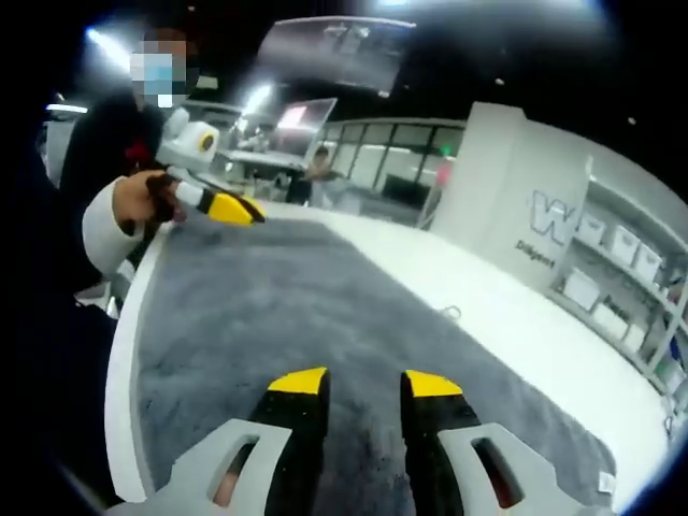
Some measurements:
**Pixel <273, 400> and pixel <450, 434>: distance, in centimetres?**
about 6.9 cm

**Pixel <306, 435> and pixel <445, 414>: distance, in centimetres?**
about 5.2 cm

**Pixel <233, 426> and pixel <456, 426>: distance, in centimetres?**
about 8.1 cm

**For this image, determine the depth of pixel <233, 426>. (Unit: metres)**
about 0.056 m

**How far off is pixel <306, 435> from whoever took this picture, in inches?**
about 2.3 in

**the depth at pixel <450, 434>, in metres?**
about 0.061 m

